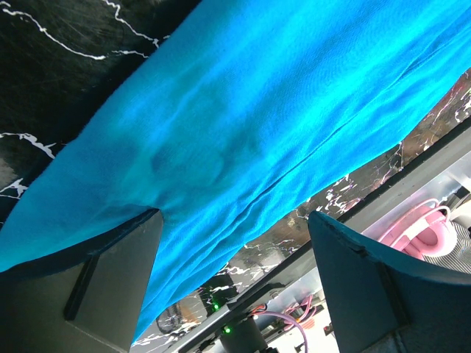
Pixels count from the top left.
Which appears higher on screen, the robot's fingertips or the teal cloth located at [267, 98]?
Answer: The teal cloth located at [267, 98].
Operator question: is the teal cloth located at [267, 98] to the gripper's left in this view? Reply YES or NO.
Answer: NO
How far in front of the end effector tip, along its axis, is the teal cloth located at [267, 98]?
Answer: Approximately 1.9 cm.
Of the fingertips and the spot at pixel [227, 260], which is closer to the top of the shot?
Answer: The fingertips.
